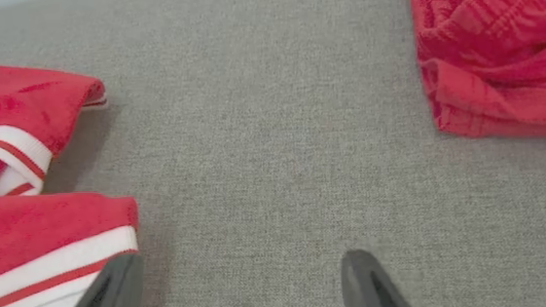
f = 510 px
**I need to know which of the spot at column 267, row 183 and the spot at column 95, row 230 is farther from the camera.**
the spot at column 267, row 183

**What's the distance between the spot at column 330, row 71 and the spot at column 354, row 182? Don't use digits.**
seven centimetres

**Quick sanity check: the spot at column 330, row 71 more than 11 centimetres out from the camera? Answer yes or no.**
yes

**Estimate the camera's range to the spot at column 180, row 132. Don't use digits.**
twenty-four centimetres

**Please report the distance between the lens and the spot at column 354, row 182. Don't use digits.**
twenty centimetres

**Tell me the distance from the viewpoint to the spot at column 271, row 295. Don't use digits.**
eighteen centimetres

